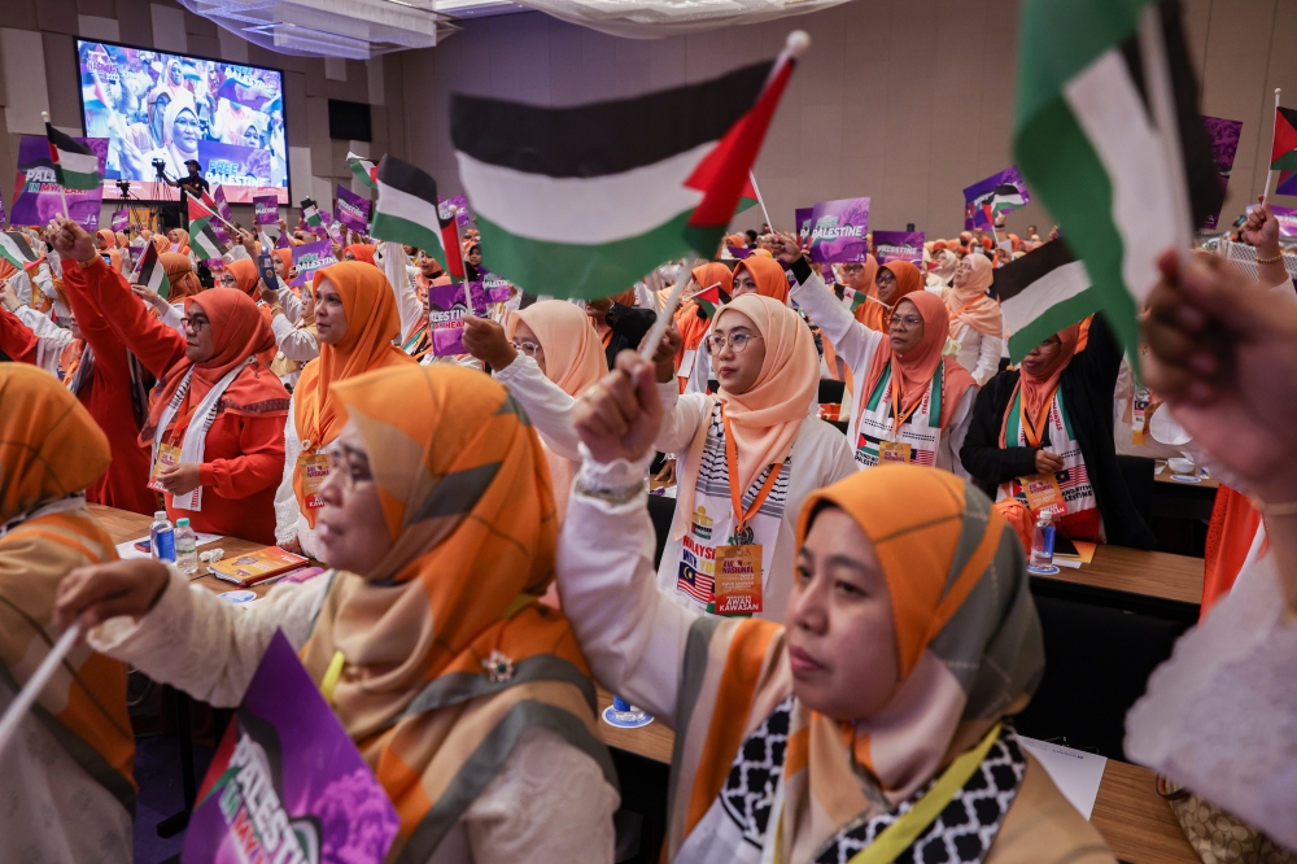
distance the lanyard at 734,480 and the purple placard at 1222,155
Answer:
Approx. 1.6 m
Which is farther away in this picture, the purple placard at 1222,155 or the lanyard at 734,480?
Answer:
The purple placard
